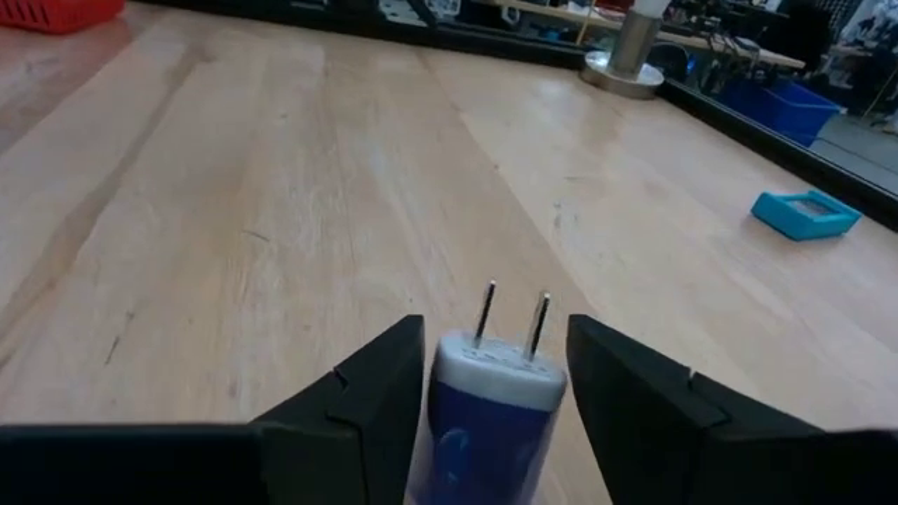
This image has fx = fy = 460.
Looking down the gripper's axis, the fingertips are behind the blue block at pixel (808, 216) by 0.174 m.
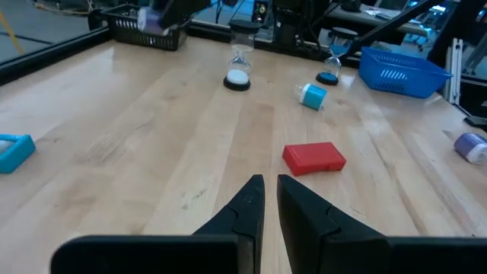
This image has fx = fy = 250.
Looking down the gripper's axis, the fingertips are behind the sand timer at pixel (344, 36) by 0.387 m.
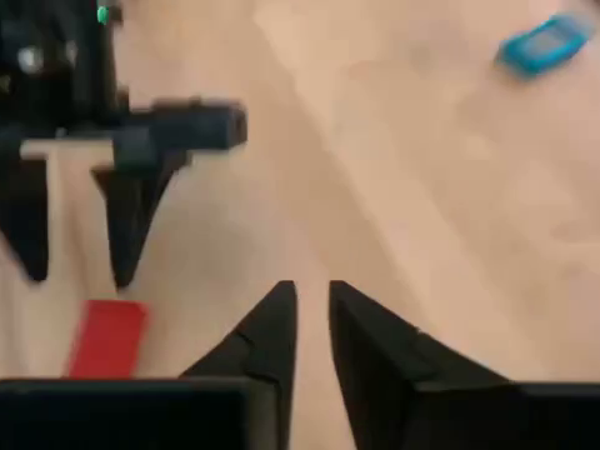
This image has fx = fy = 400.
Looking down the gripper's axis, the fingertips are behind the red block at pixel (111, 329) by 0.099 m.
